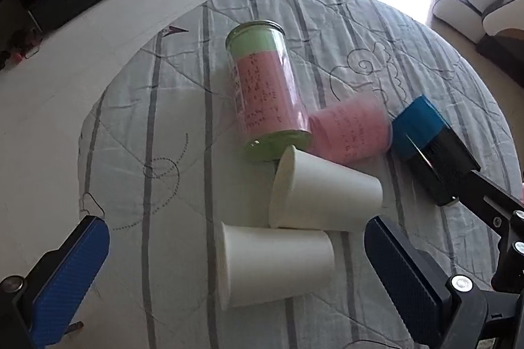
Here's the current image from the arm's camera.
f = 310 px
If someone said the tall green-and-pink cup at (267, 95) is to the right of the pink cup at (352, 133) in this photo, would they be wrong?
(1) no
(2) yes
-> (2) yes
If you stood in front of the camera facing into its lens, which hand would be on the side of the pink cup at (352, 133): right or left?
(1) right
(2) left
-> (2) left
